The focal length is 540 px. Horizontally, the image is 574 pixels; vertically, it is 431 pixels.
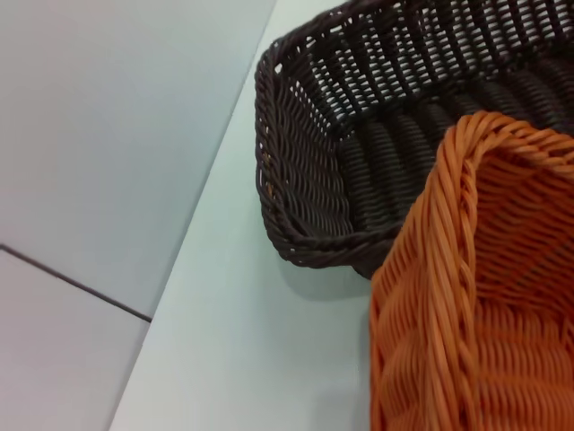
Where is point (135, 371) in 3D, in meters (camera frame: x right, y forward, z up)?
(-0.122, 0.462, -0.129)

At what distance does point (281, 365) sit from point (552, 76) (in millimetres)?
293

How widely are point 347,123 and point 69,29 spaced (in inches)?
8.86

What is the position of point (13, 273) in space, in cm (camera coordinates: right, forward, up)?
(-17.4, 35.9, -3.6)

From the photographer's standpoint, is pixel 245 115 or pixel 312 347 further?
pixel 245 115

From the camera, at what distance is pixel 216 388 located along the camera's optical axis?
0.414m

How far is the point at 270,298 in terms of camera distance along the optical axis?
429 mm

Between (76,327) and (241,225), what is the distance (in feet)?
0.512

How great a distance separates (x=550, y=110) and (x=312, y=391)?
0.847 ft

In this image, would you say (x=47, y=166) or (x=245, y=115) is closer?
(x=47, y=166)

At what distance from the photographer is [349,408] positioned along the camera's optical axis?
0.360m

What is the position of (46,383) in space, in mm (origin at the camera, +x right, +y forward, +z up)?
(-166, 389, -117)

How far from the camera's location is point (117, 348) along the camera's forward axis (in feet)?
1.465

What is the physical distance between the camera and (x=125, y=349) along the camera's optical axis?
1.489 ft

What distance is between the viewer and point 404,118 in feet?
1.480

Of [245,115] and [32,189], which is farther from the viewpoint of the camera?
[245,115]

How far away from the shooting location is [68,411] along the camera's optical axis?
1.338 feet

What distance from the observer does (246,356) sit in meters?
0.414

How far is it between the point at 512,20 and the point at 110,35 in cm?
30.8

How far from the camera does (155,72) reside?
460 mm

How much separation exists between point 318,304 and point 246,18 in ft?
1.061
